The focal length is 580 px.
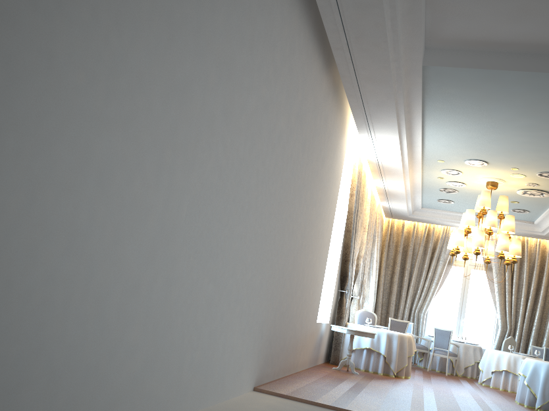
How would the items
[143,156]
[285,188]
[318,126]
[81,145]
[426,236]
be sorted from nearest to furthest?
[81,145], [143,156], [285,188], [318,126], [426,236]

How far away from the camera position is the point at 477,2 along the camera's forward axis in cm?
647

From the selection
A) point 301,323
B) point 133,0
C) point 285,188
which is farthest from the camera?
point 301,323

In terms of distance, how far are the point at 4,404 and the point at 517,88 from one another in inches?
288

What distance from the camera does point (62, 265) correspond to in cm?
280

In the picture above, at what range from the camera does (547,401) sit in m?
10.1

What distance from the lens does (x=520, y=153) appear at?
34.3 feet

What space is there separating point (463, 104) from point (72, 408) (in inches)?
289

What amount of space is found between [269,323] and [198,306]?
2.39 meters

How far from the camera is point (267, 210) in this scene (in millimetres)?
6120

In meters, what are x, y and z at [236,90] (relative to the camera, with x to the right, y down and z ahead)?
(-0.31, -0.94, 4.77)

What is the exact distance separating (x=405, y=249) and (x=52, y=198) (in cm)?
1583

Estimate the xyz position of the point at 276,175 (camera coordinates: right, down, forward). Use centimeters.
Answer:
(2, -32, 625)

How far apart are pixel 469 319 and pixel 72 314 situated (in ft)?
73.1

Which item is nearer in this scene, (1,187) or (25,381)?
(1,187)

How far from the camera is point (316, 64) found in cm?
734

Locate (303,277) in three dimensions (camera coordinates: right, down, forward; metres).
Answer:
(0.41, 1.03, 8.34)

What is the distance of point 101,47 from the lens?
288 cm

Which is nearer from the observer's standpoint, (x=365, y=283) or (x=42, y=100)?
(x=42, y=100)

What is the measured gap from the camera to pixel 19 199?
2.44 metres

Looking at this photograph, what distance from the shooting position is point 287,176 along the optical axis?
672 cm

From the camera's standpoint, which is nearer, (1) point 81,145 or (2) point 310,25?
(1) point 81,145

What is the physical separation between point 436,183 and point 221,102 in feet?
32.9
